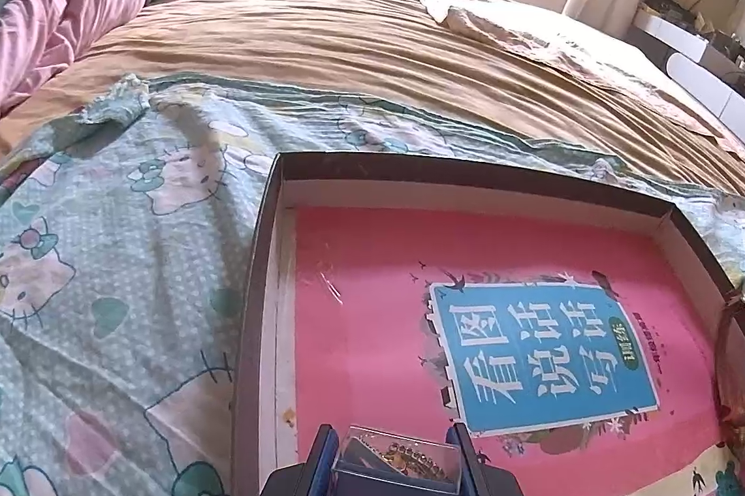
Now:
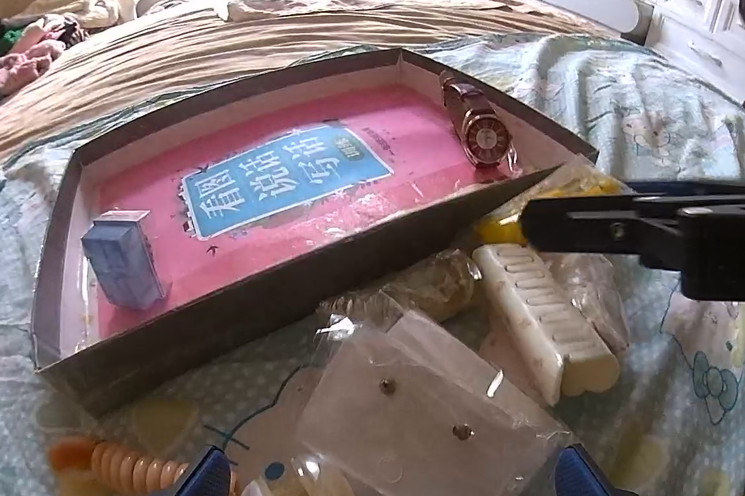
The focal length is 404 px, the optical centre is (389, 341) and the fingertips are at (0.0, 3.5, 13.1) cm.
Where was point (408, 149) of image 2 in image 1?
[671, 370]
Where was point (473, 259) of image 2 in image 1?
out of view
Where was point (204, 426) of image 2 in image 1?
out of view
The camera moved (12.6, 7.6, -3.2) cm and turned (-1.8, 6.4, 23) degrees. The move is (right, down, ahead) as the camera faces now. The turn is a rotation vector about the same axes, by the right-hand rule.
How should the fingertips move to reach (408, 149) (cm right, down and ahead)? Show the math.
Match in image 1: (671, 370)
Lens distortion: too large to triangulate
Depth ≈ 24.7 cm
Right of the camera ≈ 1.3 cm
Down from the camera ≈ -12.8 cm
Offset = (right, down, depth) - fingertips = (1.3, -12.8, 24.7) - (0.0, 3.5, 13.1) = (1.3, -16.3, 11.6) cm
Is that point where the fingertips would close? no
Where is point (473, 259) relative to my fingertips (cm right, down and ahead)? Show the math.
Match in image 1: out of view, so can't triangulate
Depth ≈ 16.2 cm
Right of the camera ≈ 3.5 cm
Down from the camera ≈ -3.4 cm
Offset = (right, down, depth) - fingertips = (3.5, -3.4, 16.2) - (0.0, 3.5, 13.1) = (3.5, -6.9, 3.1) cm
Is that point where the fingertips would close? no
